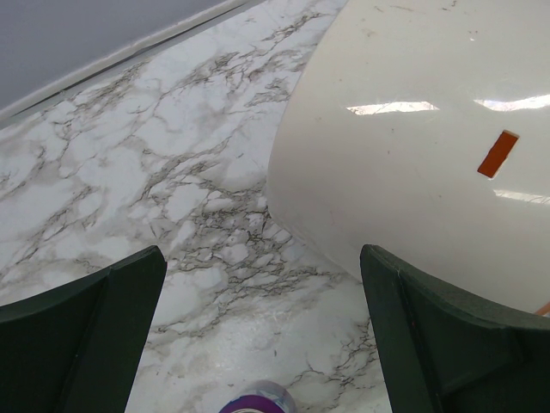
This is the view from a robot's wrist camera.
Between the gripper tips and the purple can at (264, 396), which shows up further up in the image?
the gripper tips

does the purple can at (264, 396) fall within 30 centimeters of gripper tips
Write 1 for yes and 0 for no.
1

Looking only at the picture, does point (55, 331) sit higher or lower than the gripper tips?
lower

